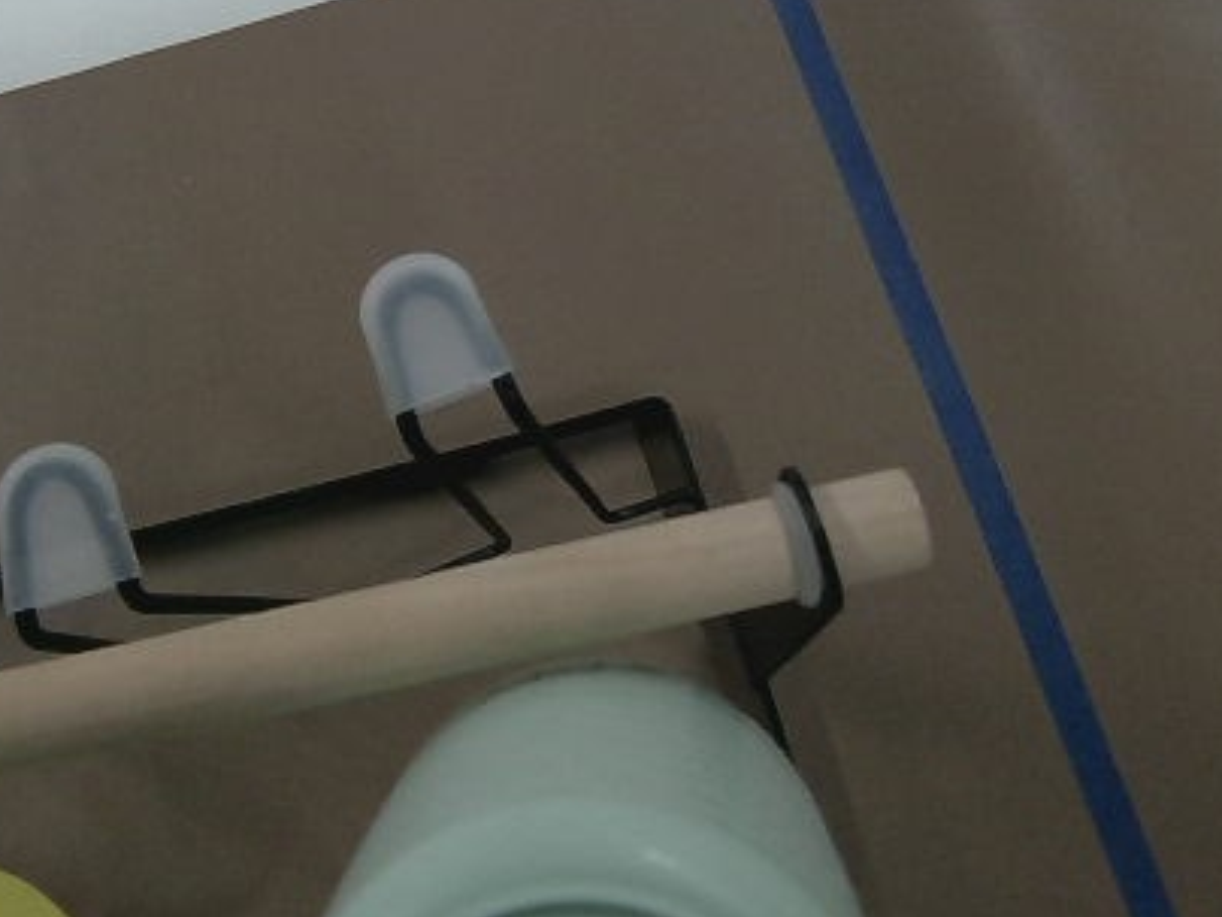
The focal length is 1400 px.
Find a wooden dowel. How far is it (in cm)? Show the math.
Location: (712, 564)
Endpoints: (146, 639), (166, 731)
Size in pixels = √((166 − 146)² + (731 − 639)²) = 94 px
Physical size ≈ 1.2 cm
Distance = focal length × physical size ÷ size in pixels = 1400 × 1.2 ÷ 94 = 17.9 cm
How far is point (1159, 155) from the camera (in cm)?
38.8
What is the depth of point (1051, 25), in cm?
40.4
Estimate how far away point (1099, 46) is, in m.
0.40
